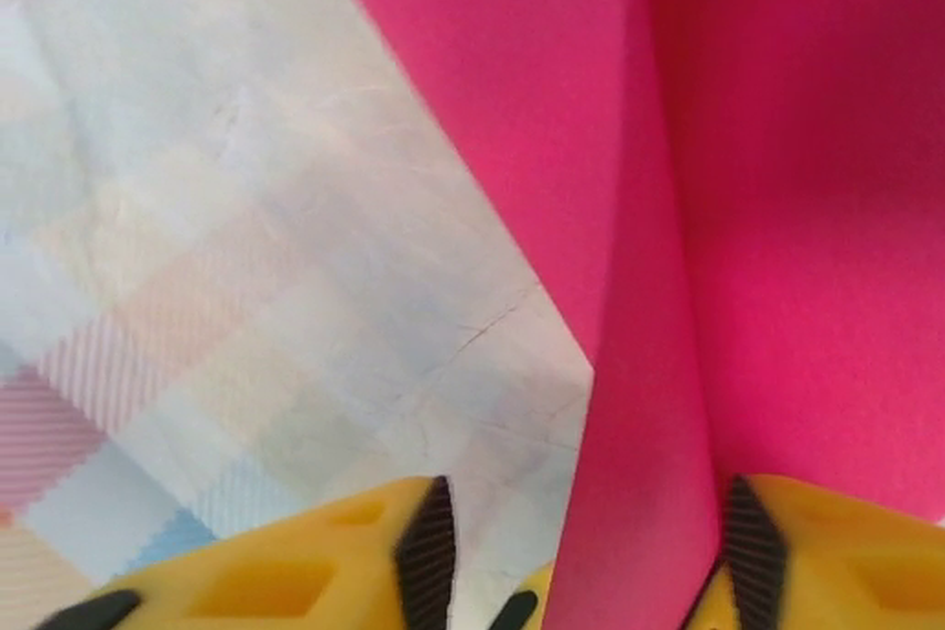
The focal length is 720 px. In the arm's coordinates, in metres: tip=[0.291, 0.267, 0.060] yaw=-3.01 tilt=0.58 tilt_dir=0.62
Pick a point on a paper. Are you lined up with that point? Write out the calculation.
Paper: pixel (718, 41)
Going straight down, the gripper lands at: (726, 283)
Gap right in the image: about -0.006 m
Gap up in the image: about 0.043 m
Image right, in the arm's axes = (cos(yaw), sin(yaw)) = (cos(-3.01), sin(-3.01)) = (-0.991, -0.131)
Image up, in the arm's axes = (-sin(yaw), cos(yaw)) = (0.131, -0.991)
Move = gap right * image right + gap up * image up = -0.006 * (-0.991, -0.131) + 0.043 * (0.131, -0.991) = (0.012, -0.042) m
New position = tip + move = (0.291, 0.267) + (0.012, -0.042) = (0.303, 0.225) m
Distance to move = sqrt(0.012^2 + (-0.042)^2) = 0.044 m
Lined up (within 0.02 m)? 0.044 >= 0.02, so no
